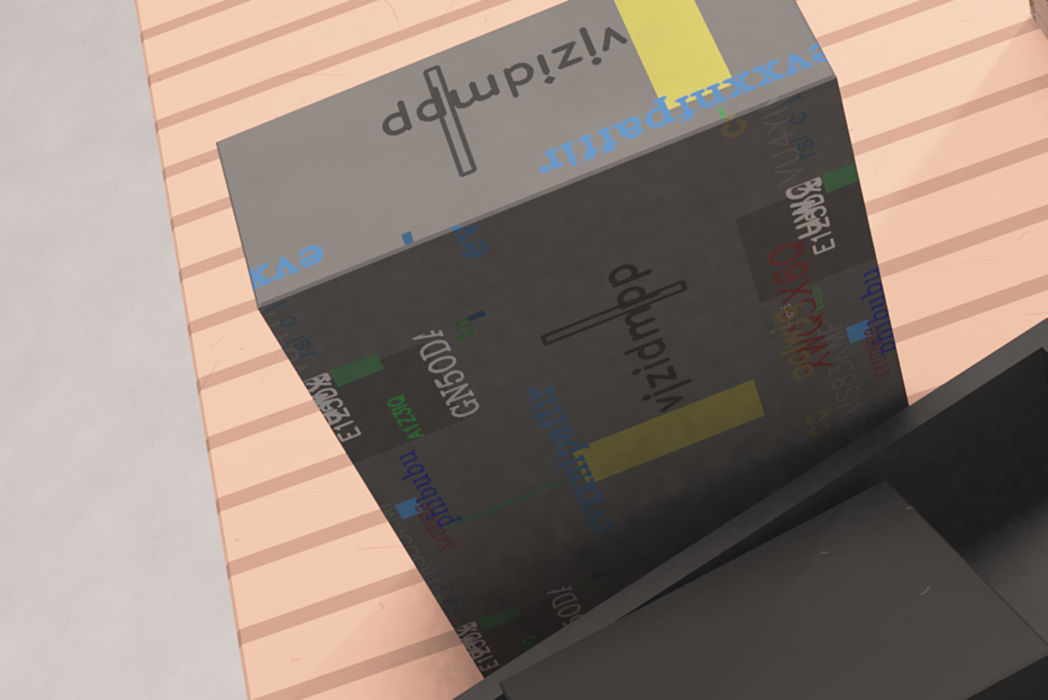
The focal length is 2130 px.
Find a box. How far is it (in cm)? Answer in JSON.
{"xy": [574, 293], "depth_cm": 59.4}
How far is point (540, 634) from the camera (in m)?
0.72
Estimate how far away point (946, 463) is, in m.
0.68
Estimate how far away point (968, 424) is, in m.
0.68
